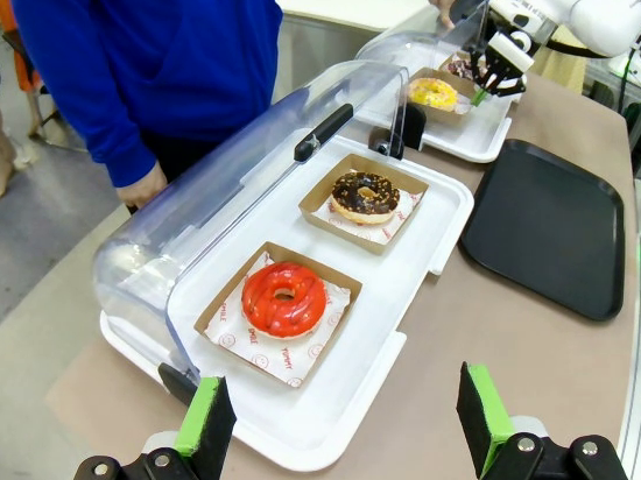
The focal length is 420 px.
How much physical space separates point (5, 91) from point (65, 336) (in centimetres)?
287.6

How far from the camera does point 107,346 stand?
435mm

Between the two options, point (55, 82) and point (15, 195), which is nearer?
point (55, 82)

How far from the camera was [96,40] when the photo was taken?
498 millimetres

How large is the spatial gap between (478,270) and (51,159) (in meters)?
2.546

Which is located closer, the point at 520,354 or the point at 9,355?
the point at 520,354

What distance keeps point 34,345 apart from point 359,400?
1.596 metres

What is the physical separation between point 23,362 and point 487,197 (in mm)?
1709

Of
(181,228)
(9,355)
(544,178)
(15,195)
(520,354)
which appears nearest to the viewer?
(181,228)

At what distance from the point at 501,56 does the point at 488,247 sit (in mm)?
340

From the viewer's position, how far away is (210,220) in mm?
317

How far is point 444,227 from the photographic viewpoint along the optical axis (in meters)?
0.568

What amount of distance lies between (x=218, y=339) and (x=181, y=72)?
0.418 m

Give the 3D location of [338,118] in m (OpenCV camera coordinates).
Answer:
(0.017, -0.112, 0.378)

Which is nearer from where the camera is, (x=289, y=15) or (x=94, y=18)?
(x=94, y=18)

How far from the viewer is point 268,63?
0.742m

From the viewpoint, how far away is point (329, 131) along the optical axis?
364 millimetres

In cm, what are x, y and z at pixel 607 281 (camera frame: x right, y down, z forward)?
(42.7, 5.8, 52.5)

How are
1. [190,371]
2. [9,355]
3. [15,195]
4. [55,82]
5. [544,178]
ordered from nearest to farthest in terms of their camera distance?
[190,371] → [55,82] → [544,178] → [9,355] → [15,195]

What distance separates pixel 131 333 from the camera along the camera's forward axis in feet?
1.313

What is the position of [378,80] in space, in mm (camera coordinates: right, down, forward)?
(70, -192, 484)

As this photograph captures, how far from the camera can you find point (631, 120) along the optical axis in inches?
67.71

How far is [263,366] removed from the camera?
1.394 feet
